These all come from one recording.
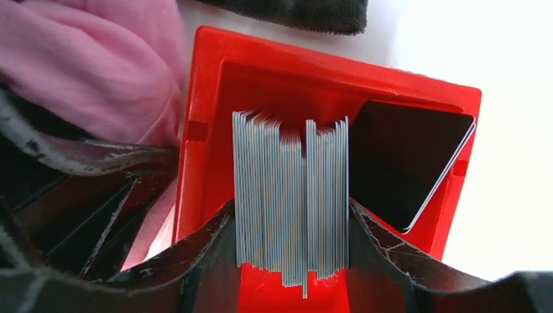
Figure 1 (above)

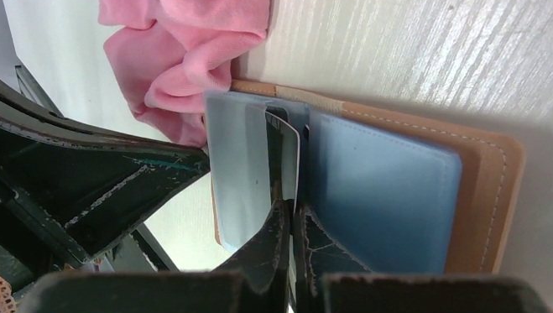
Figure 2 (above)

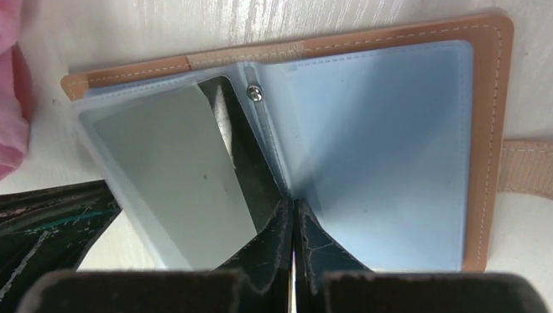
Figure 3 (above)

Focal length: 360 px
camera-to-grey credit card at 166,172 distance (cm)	15.2
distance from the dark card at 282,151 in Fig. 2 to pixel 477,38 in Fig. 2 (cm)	8.7
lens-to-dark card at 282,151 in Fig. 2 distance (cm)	15.8
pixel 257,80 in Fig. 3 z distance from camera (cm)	12.5
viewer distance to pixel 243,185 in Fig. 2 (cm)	19.2
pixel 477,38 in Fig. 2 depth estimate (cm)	9.4
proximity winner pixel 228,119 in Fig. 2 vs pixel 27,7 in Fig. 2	pixel 228,119 in Fig. 2
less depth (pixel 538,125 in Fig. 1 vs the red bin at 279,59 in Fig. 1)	red bin at 279,59 in Fig. 1
